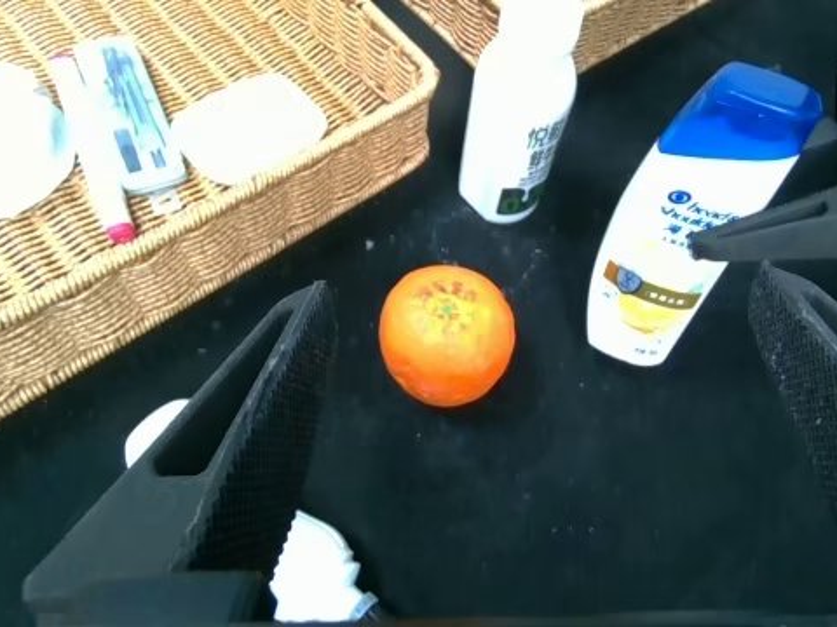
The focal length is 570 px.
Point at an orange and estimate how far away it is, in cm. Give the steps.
Position in the image: (447, 321)
Opposite edges: (448, 267), (448, 406)
Size in the image = 406 - 267 = 139 px
Real size ≈ 7.2 cm
Depth = focal length * real size / size in the image = 570 * 7.2 / 139 = 29.5 cm
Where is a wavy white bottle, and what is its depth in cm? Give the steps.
Position in the image: (525, 80)
Opposite edges: (470, 101), (567, 116)
Size in the image = sqrt((567 - 470)^2 + (116 - 101)^2) = 98 px
Real size ≈ 5.6 cm
Depth = focal length * real size / size in the image = 570 * 5.6 / 98 = 32.6 cm
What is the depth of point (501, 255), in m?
0.379
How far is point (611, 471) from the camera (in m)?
0.322
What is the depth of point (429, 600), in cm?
27.8
